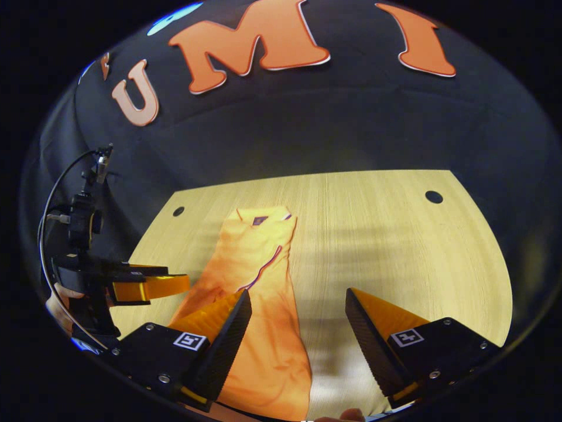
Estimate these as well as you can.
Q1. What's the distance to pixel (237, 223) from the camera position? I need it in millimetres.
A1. About 486 millimetres from the camera.

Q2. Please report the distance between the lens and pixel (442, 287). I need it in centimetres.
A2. It's 21.6 centimetres away.

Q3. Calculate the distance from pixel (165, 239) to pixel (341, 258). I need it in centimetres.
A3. I'd say 53.0 centimetres.

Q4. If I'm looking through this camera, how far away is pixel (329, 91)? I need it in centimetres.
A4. Estimated at 33.6 centimetres.

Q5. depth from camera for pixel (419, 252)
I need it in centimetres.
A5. Estimated at 29.1 centimetres.

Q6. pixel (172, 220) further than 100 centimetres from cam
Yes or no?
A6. No.

